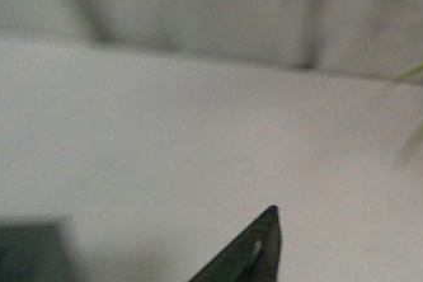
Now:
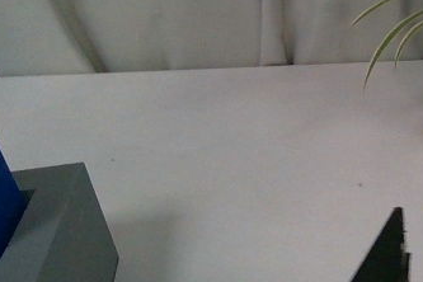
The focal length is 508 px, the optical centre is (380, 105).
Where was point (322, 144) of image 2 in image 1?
[335, 186]
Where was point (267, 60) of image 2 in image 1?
[285, 61]
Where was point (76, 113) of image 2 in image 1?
[70, 96]
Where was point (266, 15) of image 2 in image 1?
[294, 19]
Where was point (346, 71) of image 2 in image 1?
[370, 92]
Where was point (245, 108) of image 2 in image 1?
[256, 122]
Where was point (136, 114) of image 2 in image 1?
[135, 109]
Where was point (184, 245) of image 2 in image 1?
out of view
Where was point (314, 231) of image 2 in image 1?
out of view
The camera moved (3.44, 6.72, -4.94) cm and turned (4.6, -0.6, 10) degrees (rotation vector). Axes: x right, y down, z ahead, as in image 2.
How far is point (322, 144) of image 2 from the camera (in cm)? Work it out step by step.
Match in image 1: (335, 186)
Lens distortion: small
Corrected for the turn = (335, 186) rotated by (-4.6, 0.6, -10) degrees = (358, 234)
Parallax in y = 234 - 144 = 90 px
Pixels from centre = 234 - 105 = 129 px
Depth = (focal length * move down - pixels from centre * move ahead) / parallax = (508 * 6.72 - 129 * (-4.94)) / 90 = (3413.76 - (-637.26)) / 90 = 4051.02 / 90 = 45.0 cm
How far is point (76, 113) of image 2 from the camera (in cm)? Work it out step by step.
Match in image 1: (70, 96)
Lens distortion: small
Corrected for the turn = (70, 96) rotated by (-4.6, 0.6, -10) degrees = (82, 190)
Parallax in y = 190 - 113 = 77 px
Pixels from centre = 190 - 105 = 85 px
Depth = (focal length * move down - pixels from centre * move ahead) / parallax = (508 * 6.72 - 85 * (-4.94)) / 77 = (3413.76 - (-419.9)) / 77 = 3833.66 / 77 = 49.8 cm
